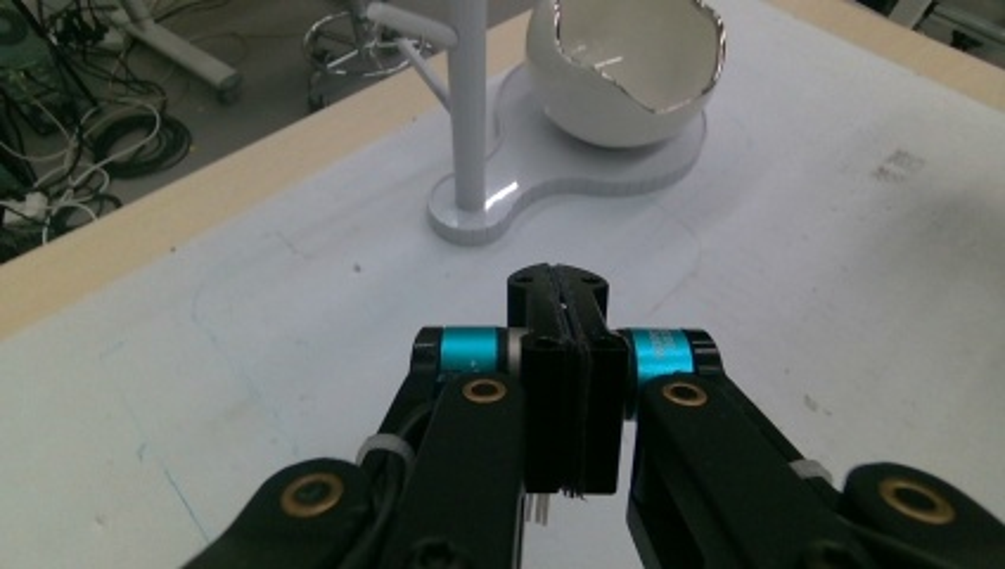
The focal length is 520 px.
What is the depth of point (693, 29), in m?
0.36
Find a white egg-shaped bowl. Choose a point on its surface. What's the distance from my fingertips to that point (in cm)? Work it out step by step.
Where the fingertips would meet: at (546, 318), depth ≈ 11.4 cm
White egg-shaped bowl: at (626, 55), depth ≈ 39.1 cm
Ahead = object depth - fingertip depth = 39.1 - 11.4 = 27.7 cm
Right of the fingertips ≈ 8.5 cm
Down from the fingertips ≈ -18.2 cm
Straight-line distance = √(ahead² + right² + down²) = √(27.7² + 8.5² + (-18.2)²) = 34.2 cm
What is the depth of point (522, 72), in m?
0.43
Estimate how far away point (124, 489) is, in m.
0.25
